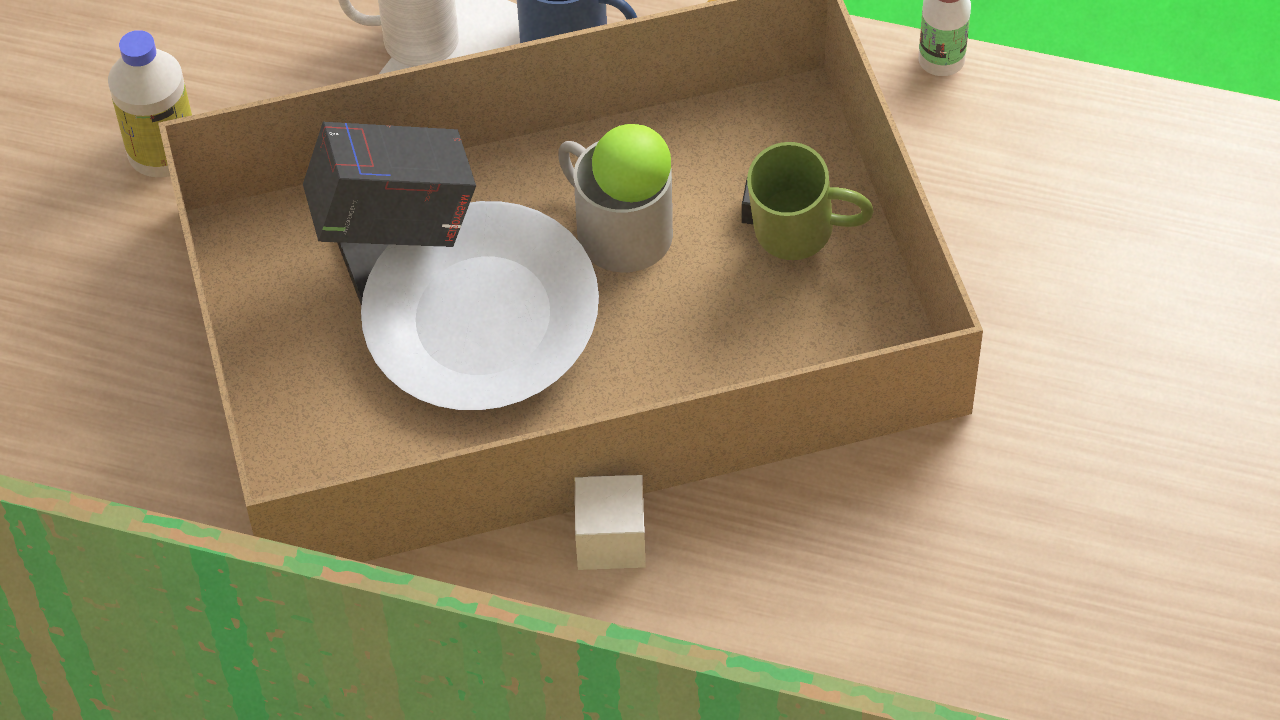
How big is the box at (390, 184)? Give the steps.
Actual size ≈ 14.5 cm
Edge pixels: (304, 180), (474, 188)
Apparent size = sqrt((474 - 304)^2 + (188 - 180)^2) = 170 px
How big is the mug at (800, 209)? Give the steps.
Actual size ≈ 9.3 cm
Edge pixels: (751, 164), (829, 236)
Apparent size = sqrt((829 - 751)^2 + (236 - 164)^2) = 106 px
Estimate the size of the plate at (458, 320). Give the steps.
Actual size ≈ 20.1 cm
Edge pixels: (376, 363), (586, 254)
Apparent size = sqrt((586 - 376)^2 + (363 - 254)^2) = 237 px
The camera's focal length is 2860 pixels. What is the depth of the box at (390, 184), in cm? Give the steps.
Distance from the camera = focal length * actual size / apparent size = 2860 * 14.5 / 170 = 243.9 cm
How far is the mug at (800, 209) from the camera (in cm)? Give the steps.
Distance from the camera = focal length * actual size / apparent size = 2860 * 9.3 / 106 = 250.9 cm
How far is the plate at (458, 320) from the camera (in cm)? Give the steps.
Distance from the camera = focal length * actual size / apparent size = 2860 * 20.1 / 237 = 242.6 cm
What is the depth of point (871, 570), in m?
2.299
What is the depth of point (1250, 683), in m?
2.233
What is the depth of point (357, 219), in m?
2.375
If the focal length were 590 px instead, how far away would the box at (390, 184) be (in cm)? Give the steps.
Distance from the camera = focal length * actual size / apparent size = 590 * 14.5 / 170 = 50.3 cm
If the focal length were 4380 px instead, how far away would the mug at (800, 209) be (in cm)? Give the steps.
Distance from the camera = focal length * actual size / apparent size = 4380 * 9.3 / 106 = 384.3 cm
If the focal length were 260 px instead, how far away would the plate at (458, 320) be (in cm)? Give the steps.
Distance from the camera = focal length * actual size / apparent size = 260 * 20.1 / 237 = 22.1 cm
